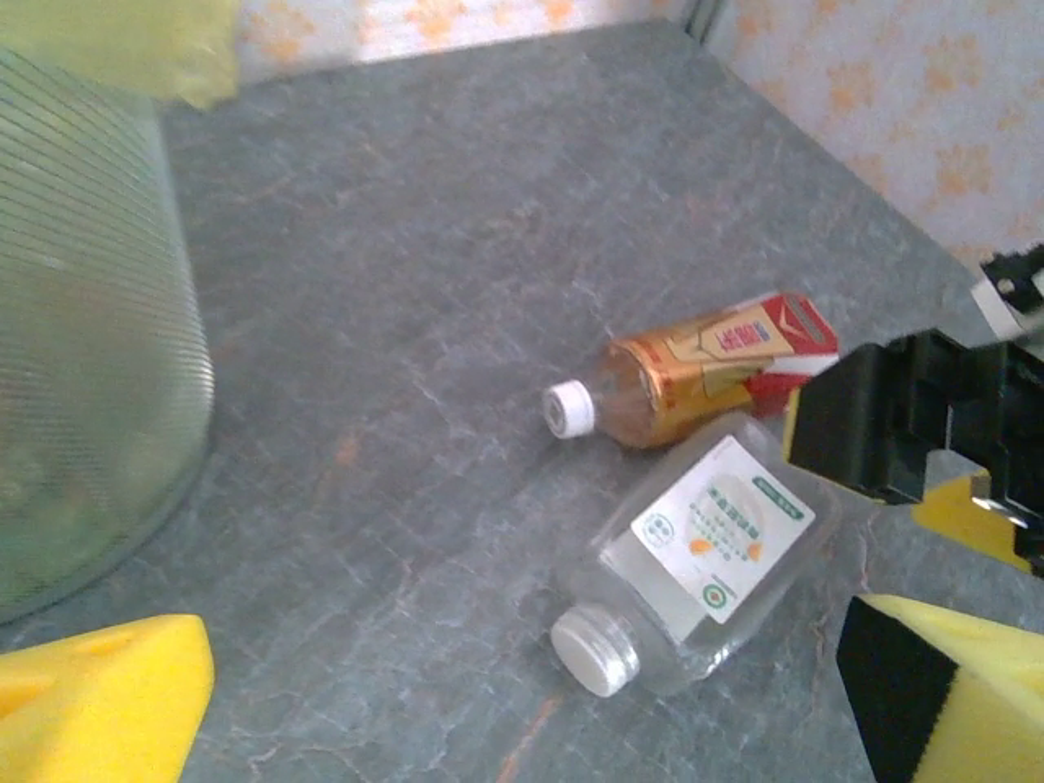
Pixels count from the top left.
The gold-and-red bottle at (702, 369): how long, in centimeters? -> 18.6 centimeters
